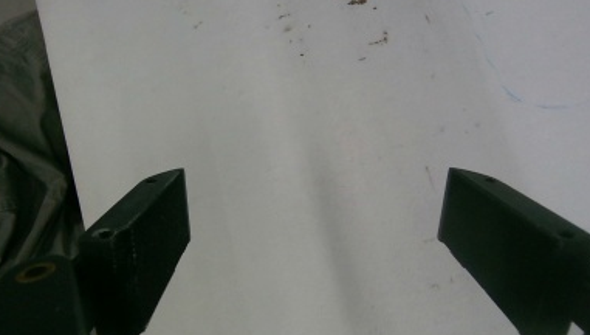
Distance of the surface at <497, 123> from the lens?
21 centimeters.
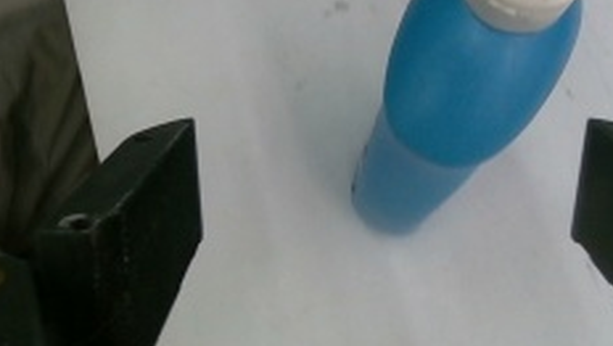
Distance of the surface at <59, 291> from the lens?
7 centimeters.
